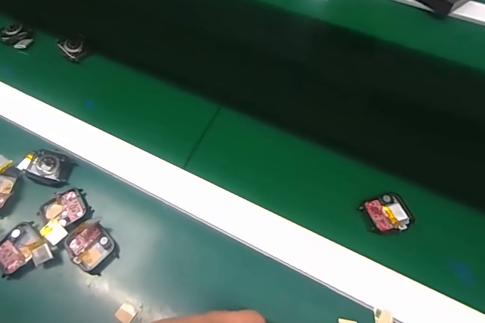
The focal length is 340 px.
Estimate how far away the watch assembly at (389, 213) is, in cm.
34.6
